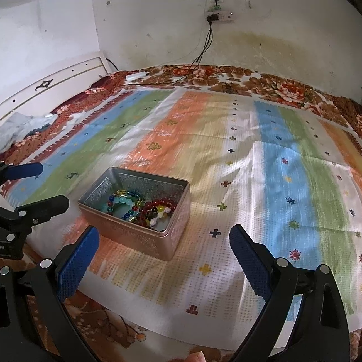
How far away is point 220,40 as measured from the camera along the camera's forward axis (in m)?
0.784

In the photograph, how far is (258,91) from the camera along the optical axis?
75.1 centimetres

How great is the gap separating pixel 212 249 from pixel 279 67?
1.133m

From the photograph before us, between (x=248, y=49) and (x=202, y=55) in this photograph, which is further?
(x=202, y=55)

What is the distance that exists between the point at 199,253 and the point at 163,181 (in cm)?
11.5

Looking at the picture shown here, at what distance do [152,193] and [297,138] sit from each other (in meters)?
0.480

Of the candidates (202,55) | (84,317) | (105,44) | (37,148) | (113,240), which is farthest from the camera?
(105,44)

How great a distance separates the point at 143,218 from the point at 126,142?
0.266m

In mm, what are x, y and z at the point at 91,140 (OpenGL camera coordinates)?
(-277, 128, -470)

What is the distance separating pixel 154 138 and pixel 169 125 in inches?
3.12

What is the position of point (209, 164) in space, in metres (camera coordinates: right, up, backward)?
(0.063, 0.036, -0.365)

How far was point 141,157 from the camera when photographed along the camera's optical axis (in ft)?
1.293

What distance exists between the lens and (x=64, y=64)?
0.770 metres

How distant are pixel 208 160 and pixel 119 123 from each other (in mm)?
353

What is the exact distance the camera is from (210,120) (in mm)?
517

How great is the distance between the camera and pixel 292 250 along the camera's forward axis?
0.693ft

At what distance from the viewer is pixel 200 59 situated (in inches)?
36.44

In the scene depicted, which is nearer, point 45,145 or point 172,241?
point 172,241

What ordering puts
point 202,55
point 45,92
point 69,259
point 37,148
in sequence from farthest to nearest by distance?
1. point 202,55
2. point 45,92
3. point 37,148
4. point 69,259

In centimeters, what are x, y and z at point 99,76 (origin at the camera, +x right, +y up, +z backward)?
(-63.1, 83.8, -106.6)

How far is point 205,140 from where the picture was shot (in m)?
0.432

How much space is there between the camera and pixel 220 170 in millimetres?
349

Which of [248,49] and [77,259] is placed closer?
[77,259]
